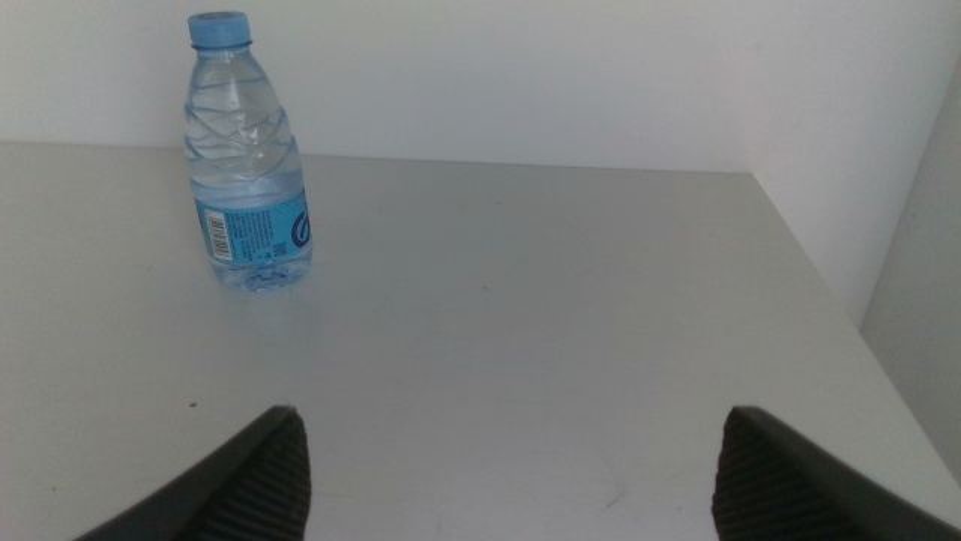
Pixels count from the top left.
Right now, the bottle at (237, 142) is 322 millimetres from the gripper tips.
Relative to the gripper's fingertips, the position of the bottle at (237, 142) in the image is higher.
